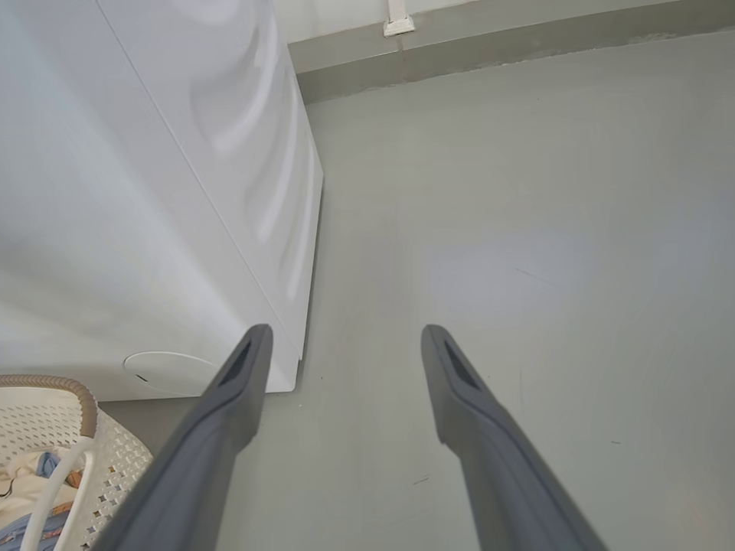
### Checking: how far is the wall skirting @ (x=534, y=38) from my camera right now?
The wall skirting @ (x=534, y=38) sits about 78 cm away.

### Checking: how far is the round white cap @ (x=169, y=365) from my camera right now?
The round white cap @ (x=169, y=365) sits about 36 cm away.

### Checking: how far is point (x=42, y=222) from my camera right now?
Point (x=42, y=222) sits about 21 cm away.

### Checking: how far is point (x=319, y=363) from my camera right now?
Point (x=319, y=363) sits about 44 cm away.

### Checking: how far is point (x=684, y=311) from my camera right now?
Point (x=684, y=311) sits about 41 cm away.

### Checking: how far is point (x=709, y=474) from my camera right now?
Point (x=709, y=474) sits about 32 cm away.

